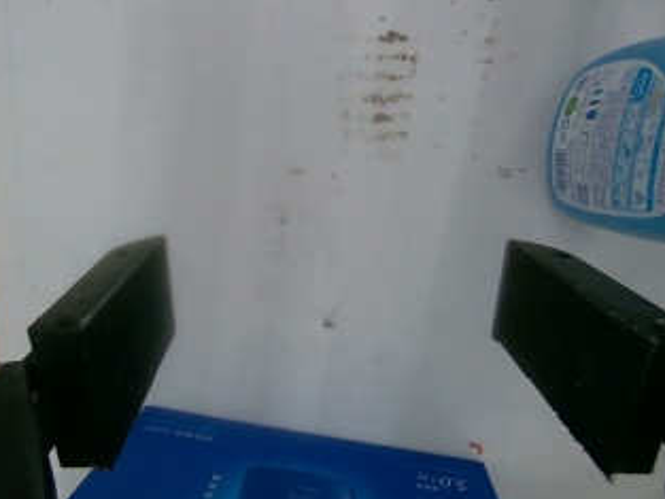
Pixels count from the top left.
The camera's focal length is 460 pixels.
[request] I need to know which is nearer the camera, the bottle at [646, 141] or the point at [13, 207].
[reply] The bottle at [646, 141]
[request] Would you say the point at [634, 75] or the point at [270, 247] is farther from the camera?
[reply] The point at [270, 247]
[request] Along the viewing direction, how far away is the point at [122, 181]?
[reply] 11.4 inches
[request] what is distance between the bottle at [646, 141] and the point at [270, 247]
[reply] 7.8 inches
